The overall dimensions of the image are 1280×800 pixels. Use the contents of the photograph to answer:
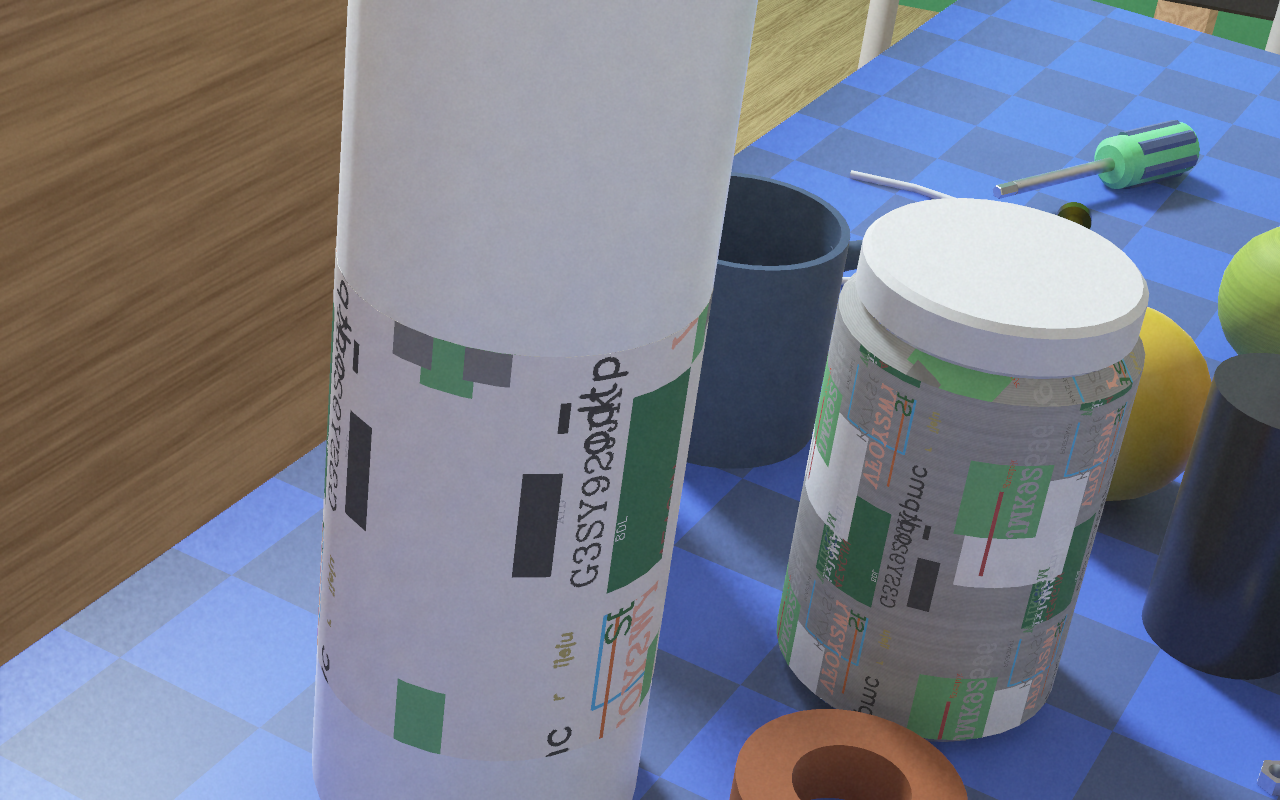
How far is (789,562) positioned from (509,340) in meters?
0.189

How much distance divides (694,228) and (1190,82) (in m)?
0.686

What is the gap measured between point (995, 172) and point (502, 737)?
1.688ft

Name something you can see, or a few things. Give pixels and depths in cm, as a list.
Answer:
- screwdriver (1125,160): 92.7 cm

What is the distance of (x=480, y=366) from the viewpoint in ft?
1.475

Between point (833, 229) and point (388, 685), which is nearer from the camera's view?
point (388, 685)

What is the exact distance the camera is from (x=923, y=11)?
384.1cm

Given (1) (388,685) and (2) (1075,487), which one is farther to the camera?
(2) (1075,487)

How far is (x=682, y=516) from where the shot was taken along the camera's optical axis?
2.224 feet

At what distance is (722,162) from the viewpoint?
0.452 m

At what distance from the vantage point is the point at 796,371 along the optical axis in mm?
694

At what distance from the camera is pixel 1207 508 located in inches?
24.36

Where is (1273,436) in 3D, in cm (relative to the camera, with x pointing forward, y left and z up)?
(59.6, -18.2, -1.0)

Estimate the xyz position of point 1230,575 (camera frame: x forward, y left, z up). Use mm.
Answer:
(621, -176, -52)

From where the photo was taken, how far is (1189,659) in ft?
2.099

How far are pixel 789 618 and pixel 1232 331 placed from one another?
27.7 cm

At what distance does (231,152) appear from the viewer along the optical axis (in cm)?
106.7

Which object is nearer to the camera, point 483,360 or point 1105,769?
point 483,360
